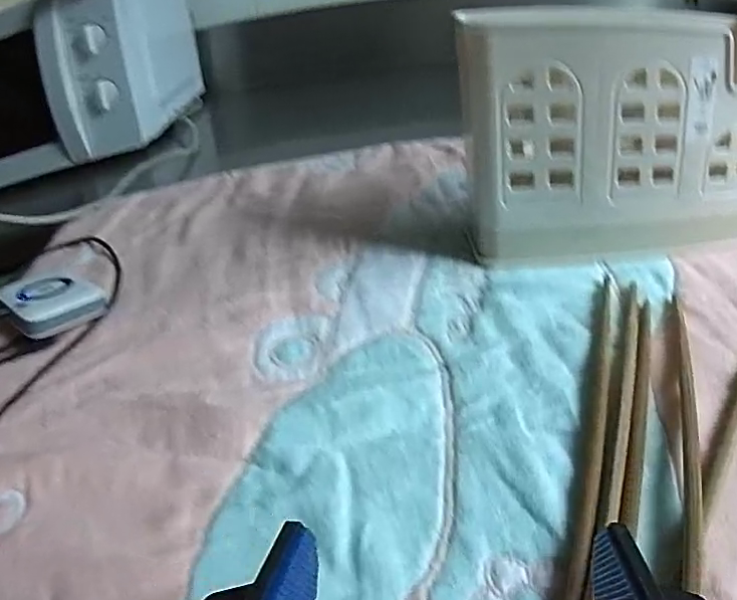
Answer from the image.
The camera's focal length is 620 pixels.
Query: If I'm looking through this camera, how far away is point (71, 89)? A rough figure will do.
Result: Roughly 69 centimeters
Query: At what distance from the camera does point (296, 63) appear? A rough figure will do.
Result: Roughly 103 centimeters
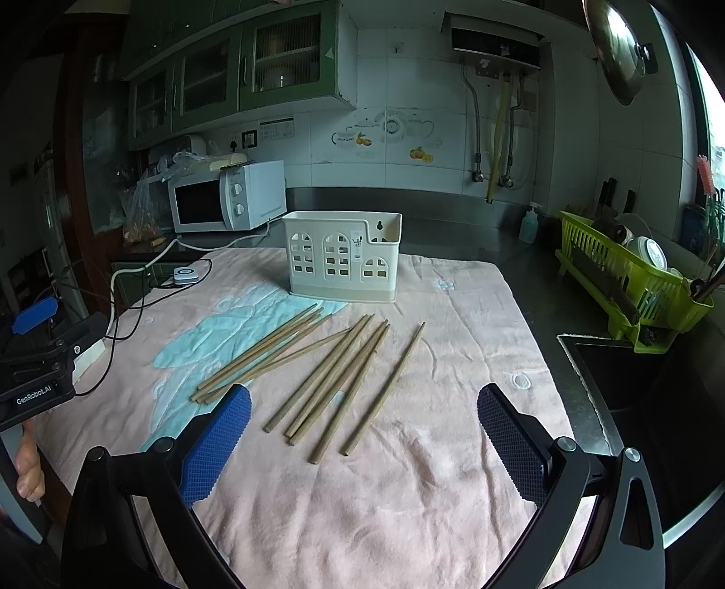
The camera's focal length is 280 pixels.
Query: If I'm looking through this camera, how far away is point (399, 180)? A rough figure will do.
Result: Roughly 108 centimeters
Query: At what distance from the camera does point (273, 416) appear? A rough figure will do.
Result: Roughly 27 centimeters
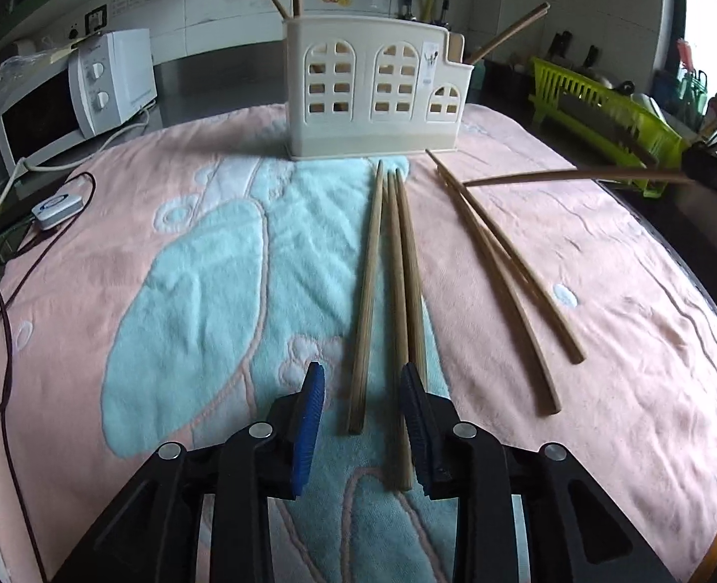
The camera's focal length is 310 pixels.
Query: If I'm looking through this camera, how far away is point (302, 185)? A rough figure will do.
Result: Roughly 24 centimeters
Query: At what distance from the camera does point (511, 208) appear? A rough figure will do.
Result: Roughly 24 centimeters
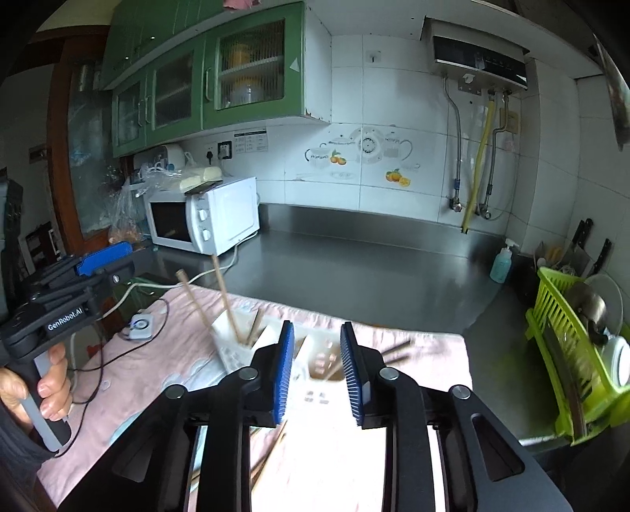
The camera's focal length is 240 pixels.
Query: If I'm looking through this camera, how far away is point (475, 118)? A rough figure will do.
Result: Roughly 63 centimeters
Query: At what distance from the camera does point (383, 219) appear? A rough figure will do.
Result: Roughly 93 centimeters
